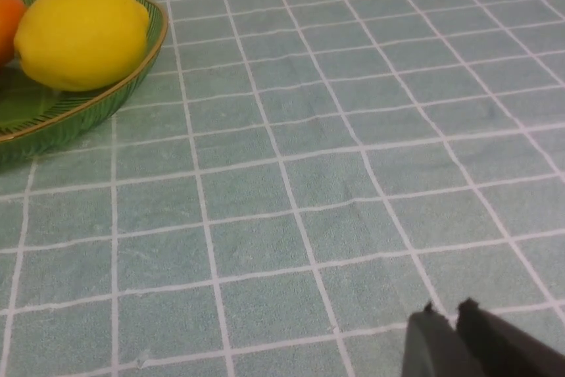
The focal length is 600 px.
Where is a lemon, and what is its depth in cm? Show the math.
Location: (81, 32)
Edges: (18, 57), (148, 15)
Size in pixels = sqrt((148 - 18)**2 + (57 - 15)**2) = 137 px
True size ~ 8.9 cm
Distance from the camera = focal length * true size / size in pixels = 600 * 8.9 / 137 = 39.0 cm
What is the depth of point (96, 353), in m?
0.259
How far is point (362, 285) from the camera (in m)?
0.272
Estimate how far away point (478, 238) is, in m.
0.286
